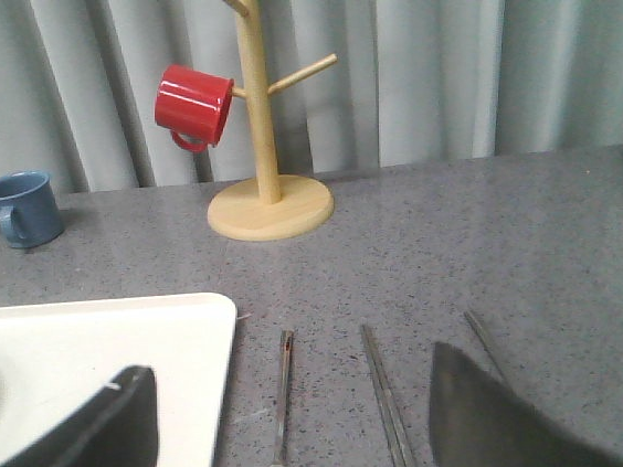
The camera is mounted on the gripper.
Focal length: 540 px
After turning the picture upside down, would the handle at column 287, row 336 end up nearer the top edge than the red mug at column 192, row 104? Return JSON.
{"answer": "yes"}
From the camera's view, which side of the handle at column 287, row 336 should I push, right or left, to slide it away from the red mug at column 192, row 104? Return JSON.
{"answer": "left"}
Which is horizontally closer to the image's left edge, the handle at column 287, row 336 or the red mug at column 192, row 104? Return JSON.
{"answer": "the red mug"}
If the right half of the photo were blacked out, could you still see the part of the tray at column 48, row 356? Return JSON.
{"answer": "yes"}
